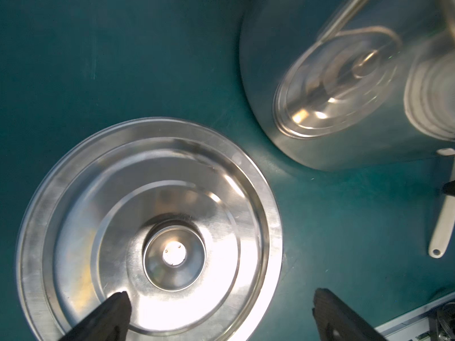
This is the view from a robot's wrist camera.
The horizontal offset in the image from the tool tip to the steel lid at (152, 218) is 71 millimeters to the left.
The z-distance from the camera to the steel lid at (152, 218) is 192 millimeters.
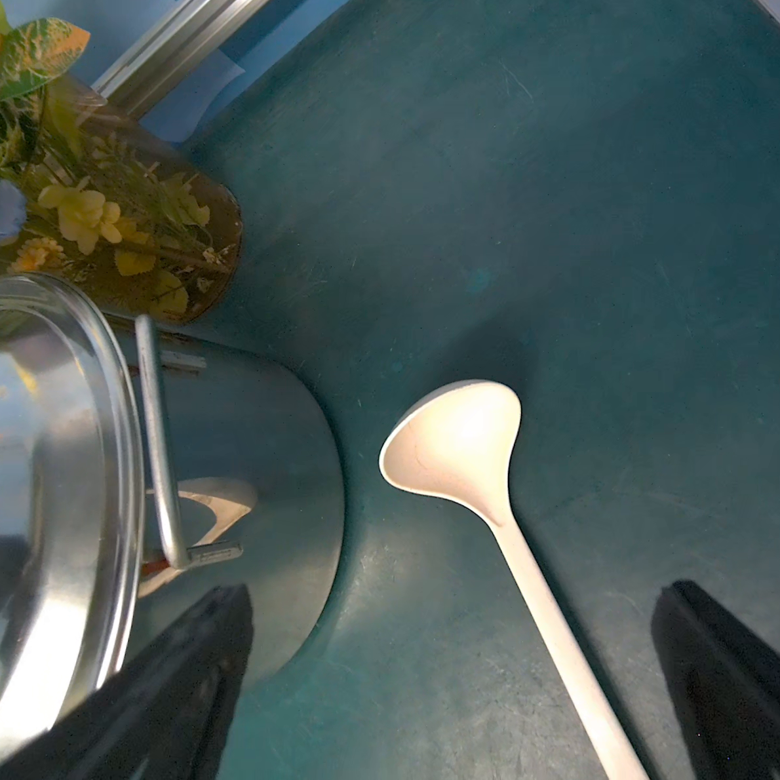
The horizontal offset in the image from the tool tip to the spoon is 3 millimeters to the right.
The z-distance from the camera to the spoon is 271 millimeters.
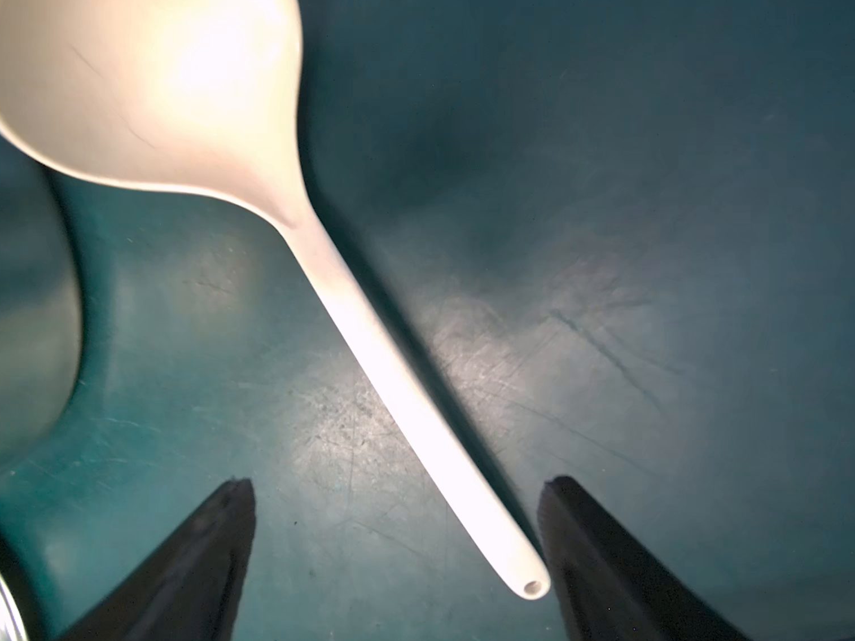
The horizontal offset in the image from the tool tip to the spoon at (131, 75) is 81 millimeters to the left.
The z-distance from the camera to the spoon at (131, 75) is 118 millimeters.
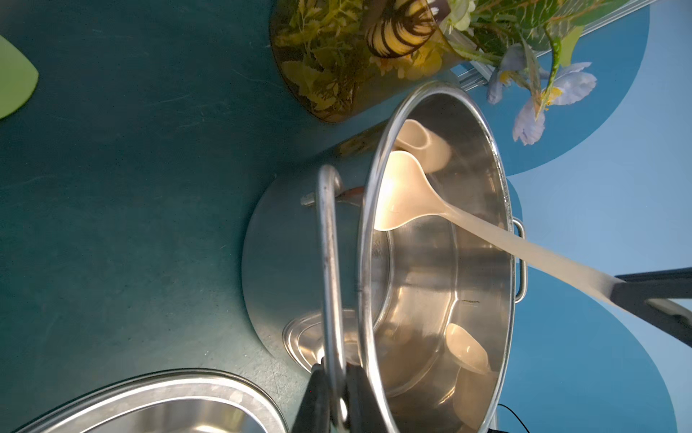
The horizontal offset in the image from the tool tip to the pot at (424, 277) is 113 millimeters to the right.
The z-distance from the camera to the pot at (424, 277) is 337 millimeters.
